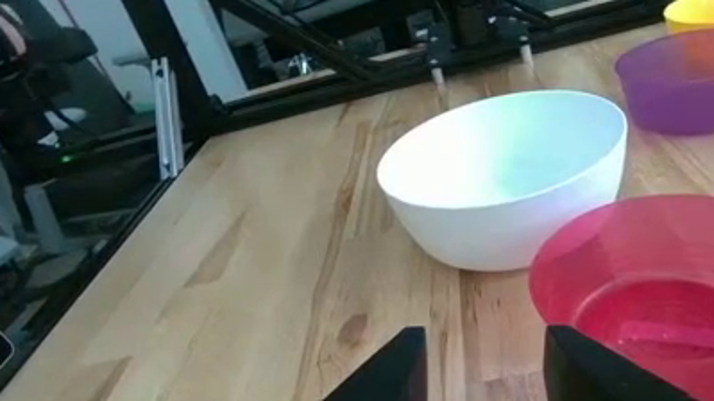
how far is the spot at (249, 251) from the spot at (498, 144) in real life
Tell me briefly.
It comes to 21.0 centimeters.
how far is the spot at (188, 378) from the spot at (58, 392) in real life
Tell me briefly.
It comes to 9.4 centimeters.
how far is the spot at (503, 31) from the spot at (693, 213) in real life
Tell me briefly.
It comes to 46.9 centimeters.
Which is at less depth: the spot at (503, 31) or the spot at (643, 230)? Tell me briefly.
That would be the spot at (643, 230).
